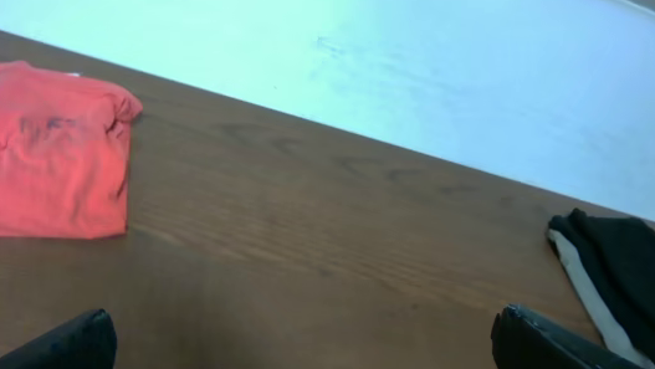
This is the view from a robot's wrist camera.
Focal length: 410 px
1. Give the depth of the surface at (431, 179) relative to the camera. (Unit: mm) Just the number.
750
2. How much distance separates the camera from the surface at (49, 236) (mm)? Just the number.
400
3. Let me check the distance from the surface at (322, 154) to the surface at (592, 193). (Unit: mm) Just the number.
623
